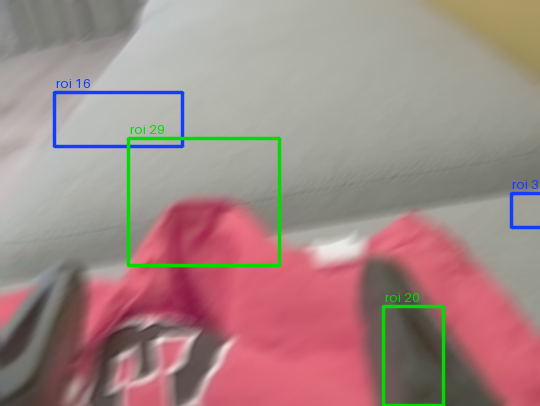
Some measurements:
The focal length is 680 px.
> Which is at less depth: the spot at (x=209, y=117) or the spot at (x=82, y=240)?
spot at (x=82, y=240)
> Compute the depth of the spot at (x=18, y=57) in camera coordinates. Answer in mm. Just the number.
3433
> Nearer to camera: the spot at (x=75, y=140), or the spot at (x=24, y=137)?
spot at (x=75, y=140)
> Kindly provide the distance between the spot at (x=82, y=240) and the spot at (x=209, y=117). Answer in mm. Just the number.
184
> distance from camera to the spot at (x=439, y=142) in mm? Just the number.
568
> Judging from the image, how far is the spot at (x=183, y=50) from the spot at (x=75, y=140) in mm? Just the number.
295
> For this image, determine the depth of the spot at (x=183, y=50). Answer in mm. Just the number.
955
